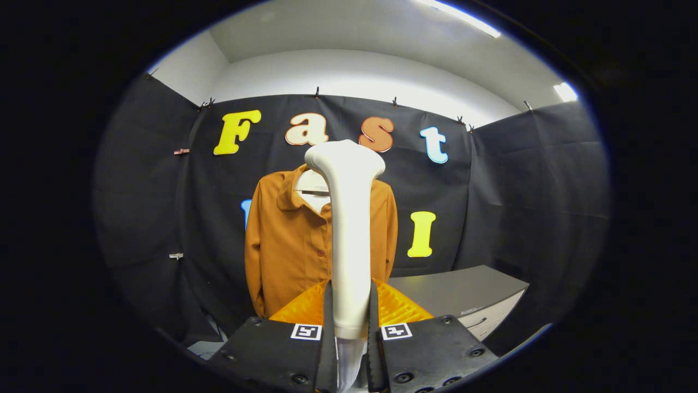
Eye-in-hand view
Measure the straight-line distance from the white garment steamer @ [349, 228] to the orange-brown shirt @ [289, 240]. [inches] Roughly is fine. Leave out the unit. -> 15
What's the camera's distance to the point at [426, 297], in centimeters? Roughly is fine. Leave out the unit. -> 44
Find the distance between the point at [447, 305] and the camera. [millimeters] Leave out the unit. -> 370
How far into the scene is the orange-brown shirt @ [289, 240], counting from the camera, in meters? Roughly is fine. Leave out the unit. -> 0.46
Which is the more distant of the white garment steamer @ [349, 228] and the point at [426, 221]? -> point at [426, 221]
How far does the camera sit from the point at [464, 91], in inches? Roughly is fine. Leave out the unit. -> 45
